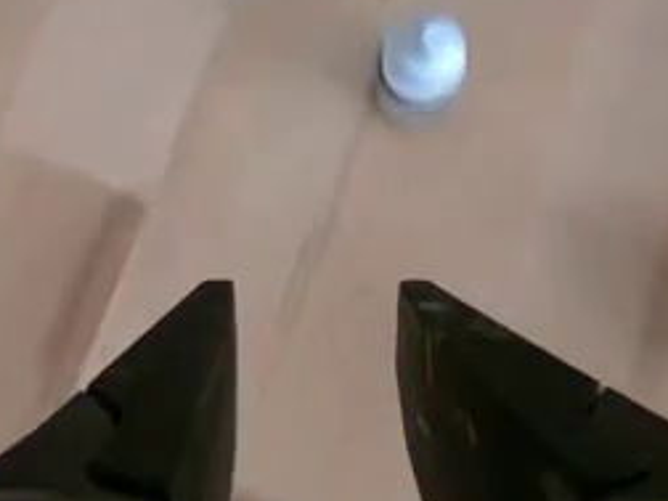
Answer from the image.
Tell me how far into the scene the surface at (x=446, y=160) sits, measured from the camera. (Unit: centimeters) 21.4 centimeters
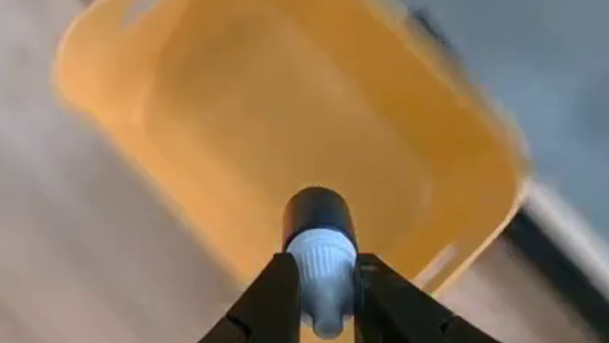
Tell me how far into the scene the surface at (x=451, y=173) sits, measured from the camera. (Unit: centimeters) 29.0 centimeters
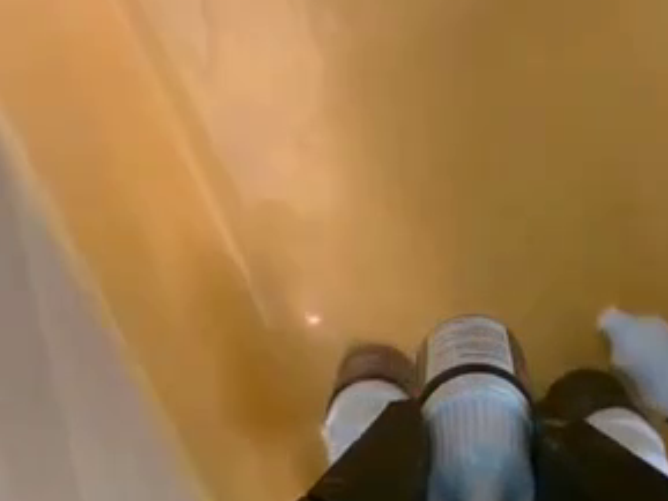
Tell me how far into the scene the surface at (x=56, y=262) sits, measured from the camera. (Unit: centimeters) 16.8 centimeters
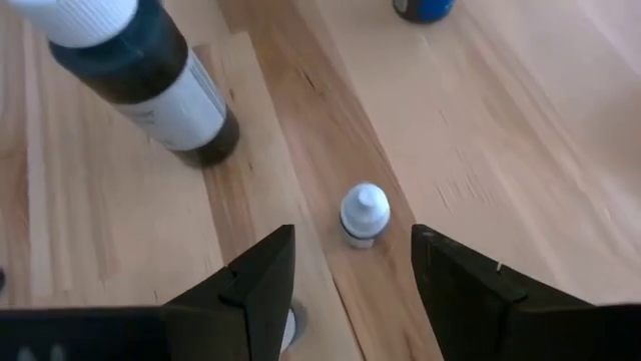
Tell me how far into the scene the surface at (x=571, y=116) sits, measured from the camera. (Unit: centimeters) 15.8 centimeters
